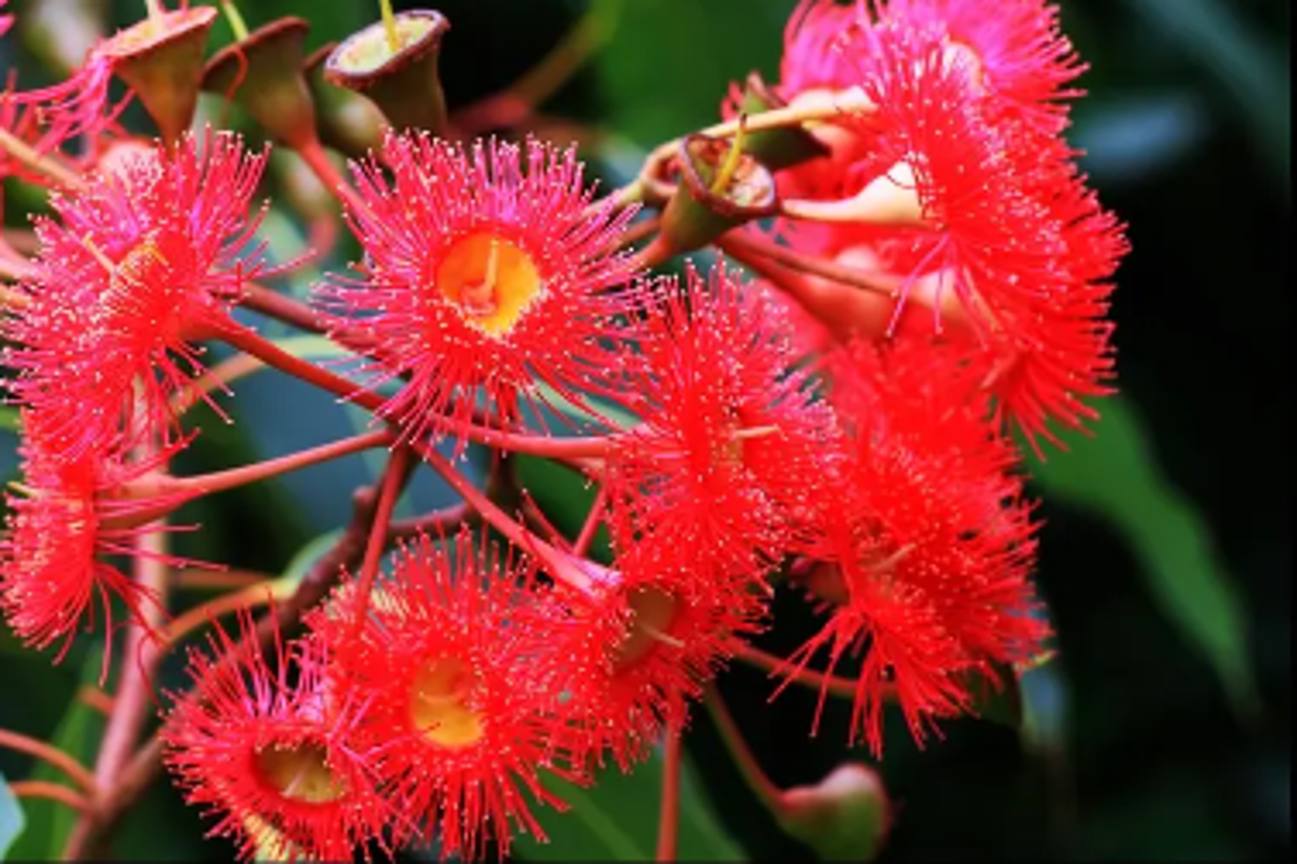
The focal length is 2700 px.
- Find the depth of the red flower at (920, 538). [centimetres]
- Depth: 34.0 cm.
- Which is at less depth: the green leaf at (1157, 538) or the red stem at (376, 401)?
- That would be the red stem.
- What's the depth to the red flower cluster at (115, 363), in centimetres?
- Close to 31.9 cm.
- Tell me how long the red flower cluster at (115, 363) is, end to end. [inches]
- 2.5 in or so.
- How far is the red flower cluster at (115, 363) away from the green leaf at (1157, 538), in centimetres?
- I get 24.3 cm.
